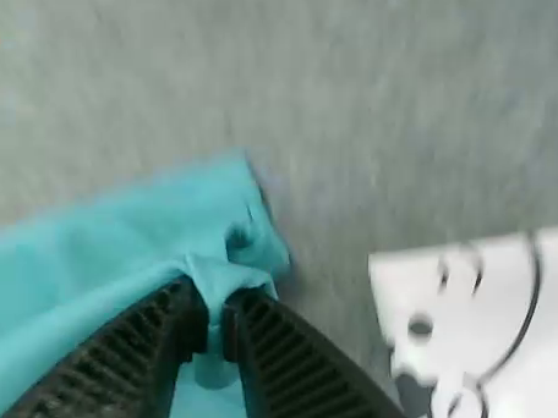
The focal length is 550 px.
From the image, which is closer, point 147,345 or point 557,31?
point 147,345

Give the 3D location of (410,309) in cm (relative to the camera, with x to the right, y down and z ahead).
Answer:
(5.6, 4.3, 24.0)

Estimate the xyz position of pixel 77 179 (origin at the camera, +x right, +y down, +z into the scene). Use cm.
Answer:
(-11.1, -1.7, 29.9)

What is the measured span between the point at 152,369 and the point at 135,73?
252 mm

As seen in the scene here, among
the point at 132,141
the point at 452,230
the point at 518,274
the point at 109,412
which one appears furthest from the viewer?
the point at 132,141

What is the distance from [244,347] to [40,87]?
10.58 inches

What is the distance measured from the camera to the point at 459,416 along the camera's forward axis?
23.1 cm

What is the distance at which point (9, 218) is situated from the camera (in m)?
0.295

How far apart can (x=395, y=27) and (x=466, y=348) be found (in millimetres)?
176

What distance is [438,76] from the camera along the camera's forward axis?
0.301 meters

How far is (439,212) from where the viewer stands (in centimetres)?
27.6

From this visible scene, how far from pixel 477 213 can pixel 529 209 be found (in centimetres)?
2.3

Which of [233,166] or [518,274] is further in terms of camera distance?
[233,166]

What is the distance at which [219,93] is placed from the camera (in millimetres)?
309

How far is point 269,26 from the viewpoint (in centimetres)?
32.1

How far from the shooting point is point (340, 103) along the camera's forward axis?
0.301 m

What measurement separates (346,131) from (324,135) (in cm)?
1.2

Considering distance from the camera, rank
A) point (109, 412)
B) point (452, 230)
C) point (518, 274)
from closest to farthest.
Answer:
point (109, 412)
point (518, 274)
point (452, 230)

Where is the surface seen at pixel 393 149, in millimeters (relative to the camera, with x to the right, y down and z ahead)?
(58, -30, 289)

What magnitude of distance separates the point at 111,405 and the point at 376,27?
273 mm

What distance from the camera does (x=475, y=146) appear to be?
286 millimetres

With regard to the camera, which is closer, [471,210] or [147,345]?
[147,345]

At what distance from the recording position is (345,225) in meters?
0.278
